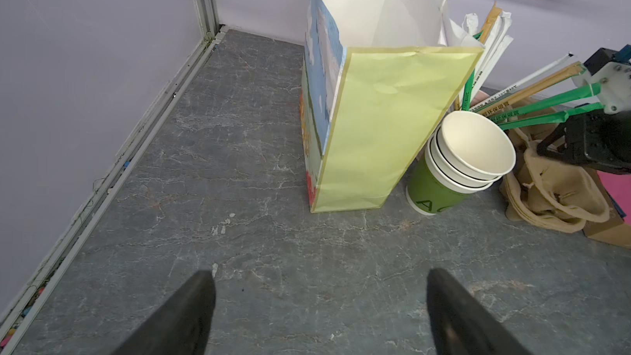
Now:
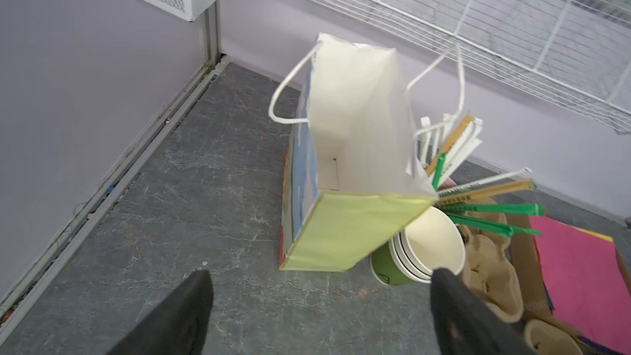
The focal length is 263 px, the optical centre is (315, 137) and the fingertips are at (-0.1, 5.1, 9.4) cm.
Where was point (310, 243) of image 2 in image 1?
[341, 156]
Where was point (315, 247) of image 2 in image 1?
[347, 163]
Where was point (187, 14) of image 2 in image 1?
out of view
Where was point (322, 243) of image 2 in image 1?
[354, 154]
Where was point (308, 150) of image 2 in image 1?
[325, 23]
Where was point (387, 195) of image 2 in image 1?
[424, 49]
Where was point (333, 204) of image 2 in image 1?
[362, 74]
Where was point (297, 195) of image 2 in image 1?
[319, 106]
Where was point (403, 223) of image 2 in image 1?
[443, 106]
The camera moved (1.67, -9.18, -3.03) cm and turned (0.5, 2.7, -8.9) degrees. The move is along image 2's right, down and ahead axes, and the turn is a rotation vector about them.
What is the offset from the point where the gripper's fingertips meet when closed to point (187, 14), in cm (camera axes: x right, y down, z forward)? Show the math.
Same point in image 1: out of view, so can't triangulate
Depth ≈ 26.2 cm
Right of the camera ≈ -12.8 cm
Down from the camera ≈ -11.5 cm
Offset = (right, down, depth) - fingertips = (-12.8, -11.5, 26.2) - (-0.1, 5.1, 9.4) = (-12.7, -16.6, 16.8) cm
Between the fingers? no
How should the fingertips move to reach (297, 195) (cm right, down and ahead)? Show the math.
Same point in image 1: (319, 106)
Lens distortion: small
With the camera's turn undone = (319, 106) rotated by (-0.5, -2.7, 8.9) degrees = (311, 108)
Parallax in y = 108 - 195 = -87 px
Pixels from centre = 108 - 137 = -29 px
Depth = (focal length × move down - pixels from centre × move ahead) / parallax = (263 × (-9.18) - (-29) × (-3.03)) / (-87) = (-2414.34 - 87.87) / (-87) = -2502.21 / (-87) = 28.8 cm
Right of the camera ≈ -1.9 cm
Down from the camera ≈ 5.9 cm
Offset = (right, down, depth) - fingertips = (-1.9, 5.9, 28.8) - (-0.1, 5.1, 9.4) = (-1.8, 0.8, 19.4) cm
Between the fingers? no
